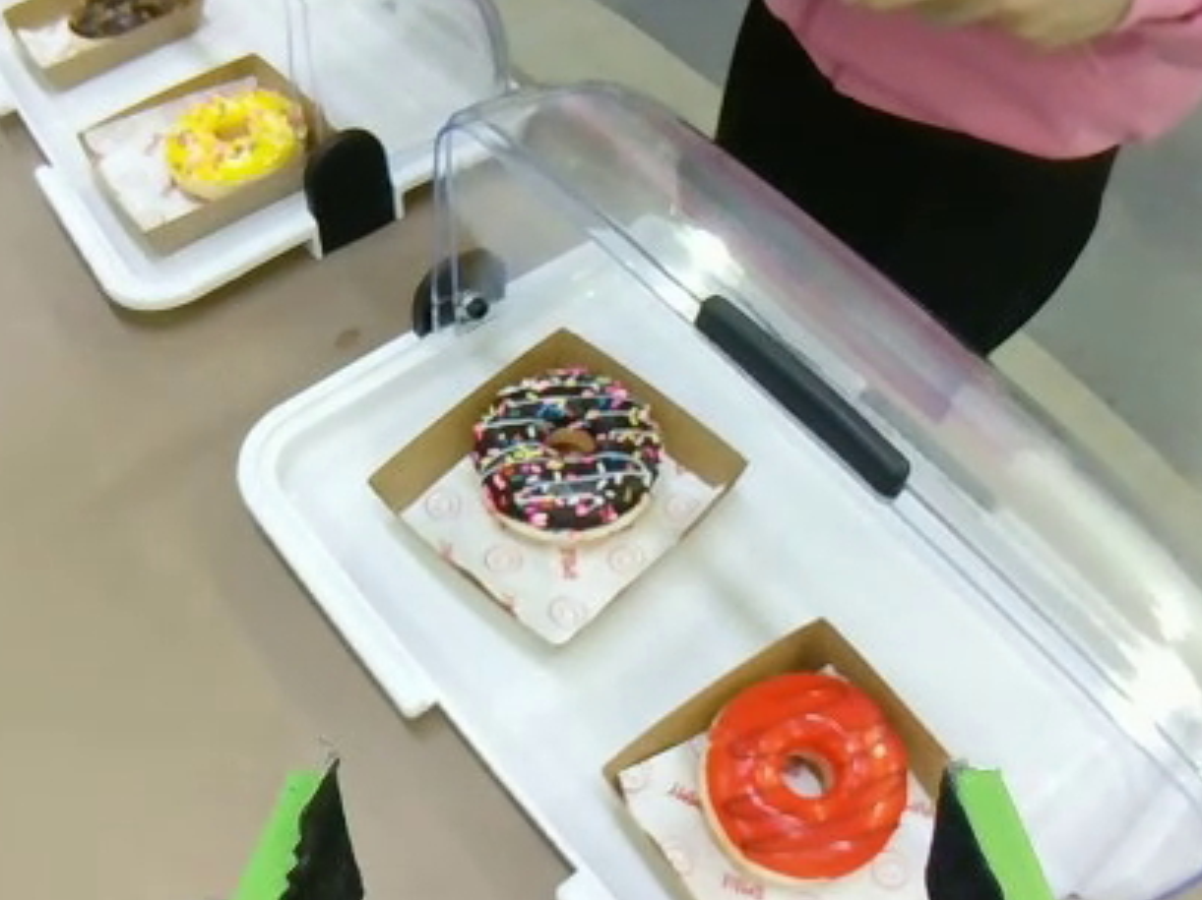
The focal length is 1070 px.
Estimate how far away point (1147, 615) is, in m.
0.32
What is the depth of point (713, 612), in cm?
51.6
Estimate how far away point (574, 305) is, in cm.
61.5
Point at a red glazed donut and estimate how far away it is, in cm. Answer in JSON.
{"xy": [804, 718], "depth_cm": 45.1}
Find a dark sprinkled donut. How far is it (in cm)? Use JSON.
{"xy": [568, 447], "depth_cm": 52.0}
